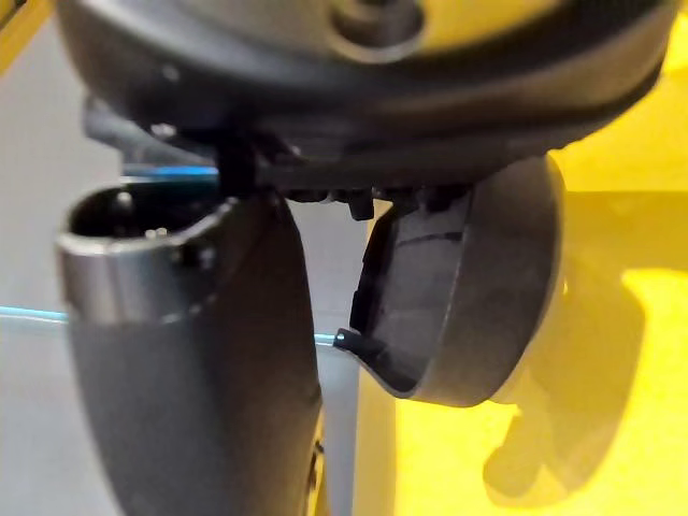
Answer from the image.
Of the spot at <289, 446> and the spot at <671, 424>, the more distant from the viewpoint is the spot at <671, 424>.
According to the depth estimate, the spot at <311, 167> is 6 centimeters from the camera.
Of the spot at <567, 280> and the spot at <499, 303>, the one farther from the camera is the spot at <567, 280>.
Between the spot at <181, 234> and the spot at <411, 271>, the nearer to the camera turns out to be the spot at <181, 234>.
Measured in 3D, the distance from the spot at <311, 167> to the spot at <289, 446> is 5 centimeters.
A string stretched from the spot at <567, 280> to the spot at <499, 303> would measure 6 centimeters.
